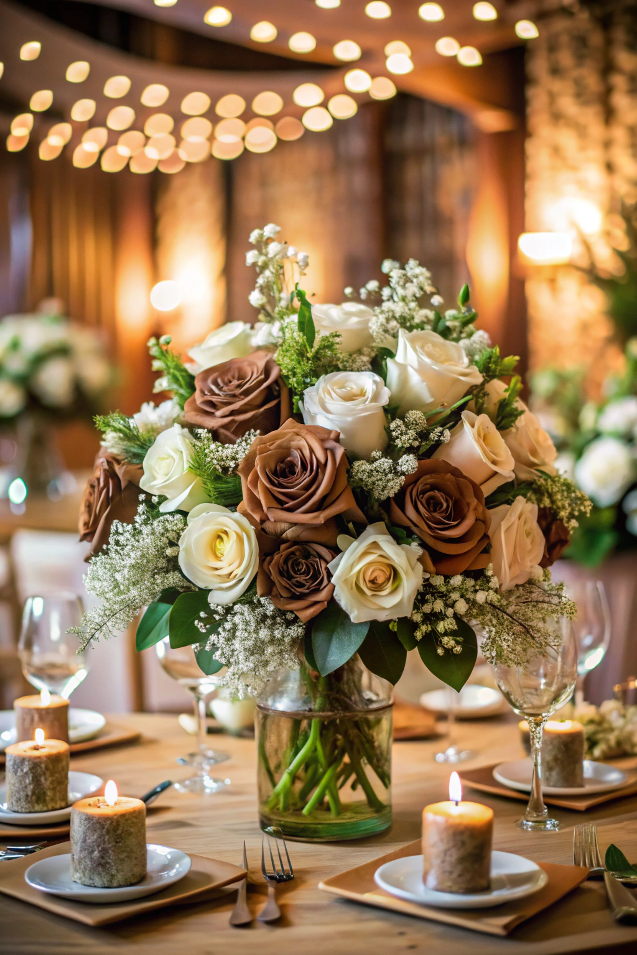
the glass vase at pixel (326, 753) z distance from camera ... 52.8 in.
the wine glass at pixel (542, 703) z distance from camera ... 52.9 in.
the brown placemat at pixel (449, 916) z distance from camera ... 44.3 in.
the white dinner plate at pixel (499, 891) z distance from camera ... 45.1 in.
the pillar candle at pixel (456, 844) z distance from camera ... 44.4 in.
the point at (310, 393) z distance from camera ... 51.2 in.
